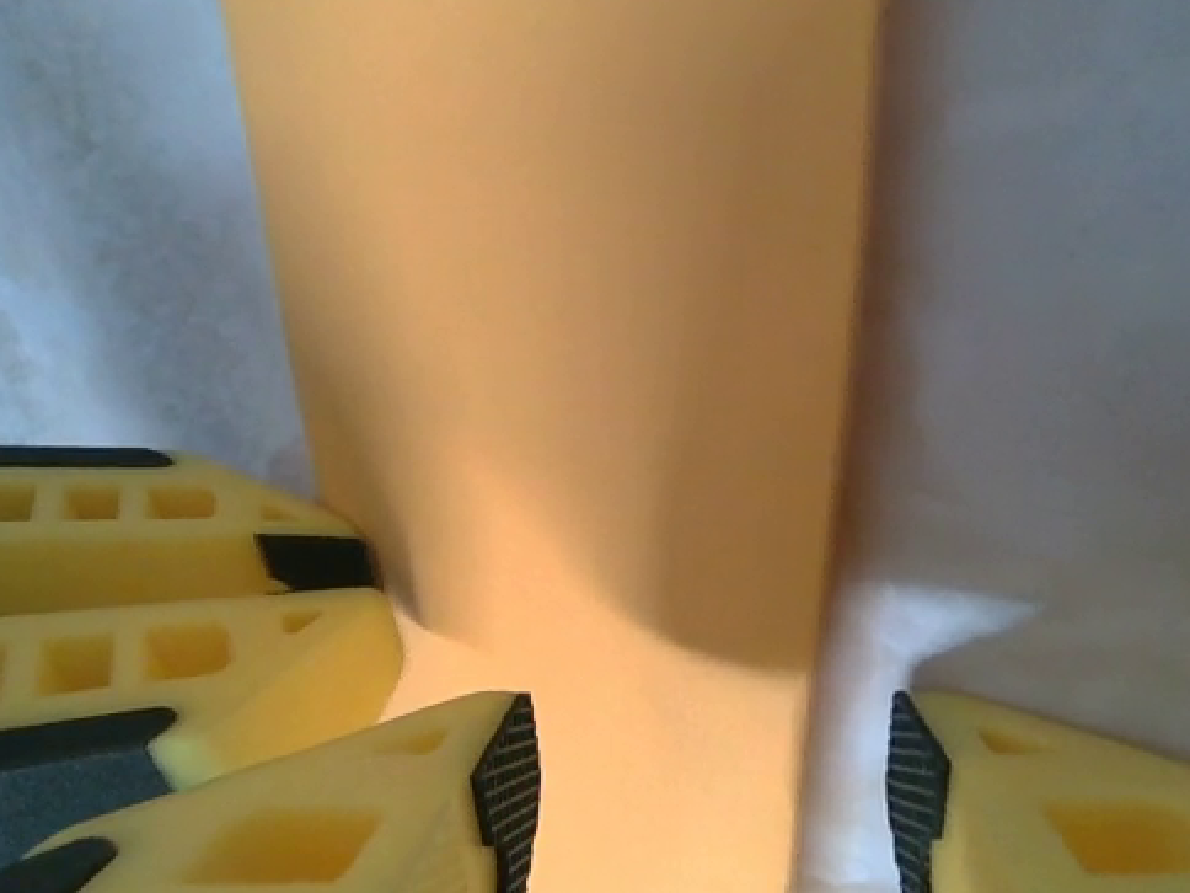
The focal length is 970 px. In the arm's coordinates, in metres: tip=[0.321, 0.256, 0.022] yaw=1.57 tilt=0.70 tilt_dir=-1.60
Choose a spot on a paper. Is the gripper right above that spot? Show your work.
Paper: pixel (564, 215)
Going straight down, the gripper lands at: (786, 671)
Offset right in the picture ≈ -0.029 m
Offset up in the picture ≈ 0.044 m
Picture right, in the arm's axes = (cos(yaw), sin(yaw)) = (cos(1.57), sin(1.57)) = (0.001, 1.000)
Picture up, in the arm's axes = (-sin(yaw), cos(yaw)) = (-1.000, 0.001)
Move = offset right * picture right + offset up * picture up = -0.029 * (0.001, 1.000) + 0.044 * (-1.000, 0.001) = (-0.044, -0.029) m
Target = tip + move = (0.321, 0.256) + (-0.044, -0.029) = (0.277, 0.227) m
Length of the move = sqrt((-0.044)^2 + (-0.029)^2) = 0.053 m
Lined up (within 0.02 m)? 0.053 >= 0.02, so no
